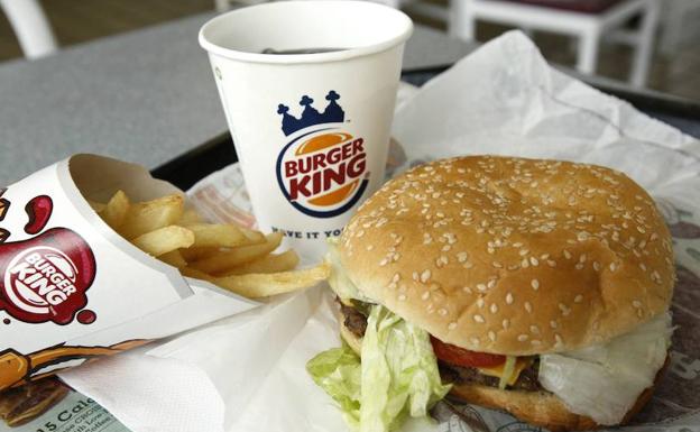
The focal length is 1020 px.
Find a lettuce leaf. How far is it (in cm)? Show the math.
Position in the image: (608, 371)
Opposite edges: (556, 395), (669, 342)
Apparent span = sqrt((669 - 556)^2 + (395 - 342)^2) = 125 px
Physical span: about 4.3 cm
Distance from the camera = focal length * physical span / apparent span = 1020 * 4.3 / 125 = 35.1 cm
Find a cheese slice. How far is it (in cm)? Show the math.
Position in the image: (500, 369)
Opposite edges: (480, 373), (531, 364)
Apparent span = sqrt((531 - 480)^2 + (373 - 364)^2) = 52 px
Physical span: about 1.8 cm
Distance from the camera = focal length * physical span / apparent span = 1020 * 1.8 / 52 = 35.3 cm
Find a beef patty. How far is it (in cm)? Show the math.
Position in the image: (449, 370)
Opposite edges: (343, 321), (539, 391)
Apparent span = sqrt((539 - 343)^2 + (391 - 321)^2) = 208 px
Physical span: about 7.4 cm
Distance from the camera = focal length * physical span / apparent span = 1020 * 7.4 / 208 = 36.3 cm
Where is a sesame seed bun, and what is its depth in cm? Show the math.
Position in the image: (513, 253)
Opposite edges: (340, 241), (672, 264)
Apparent span = sqrt((672 - 340)^2 + (264 - 241)^2) = 333 px
Physical span: about 11.6 cm
Distance from the camera = focal length * physical span / apparent span = 1020 * 11.6 / 333 = 35.5 cm
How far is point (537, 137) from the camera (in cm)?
48.4
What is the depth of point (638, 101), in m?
0.495
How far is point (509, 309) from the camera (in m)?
0.340
